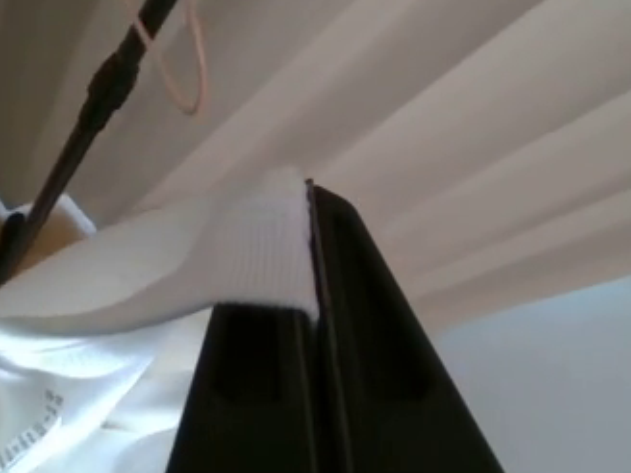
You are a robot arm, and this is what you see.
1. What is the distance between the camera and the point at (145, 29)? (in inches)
16.5 inches
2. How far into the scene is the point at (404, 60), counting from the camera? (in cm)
73.4 centimetres
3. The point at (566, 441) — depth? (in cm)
111.4 centimetres
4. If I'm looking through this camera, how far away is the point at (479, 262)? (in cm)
110.6 centimetres
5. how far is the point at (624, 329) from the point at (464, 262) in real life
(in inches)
11.1 inches
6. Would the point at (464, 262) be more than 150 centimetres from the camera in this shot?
no
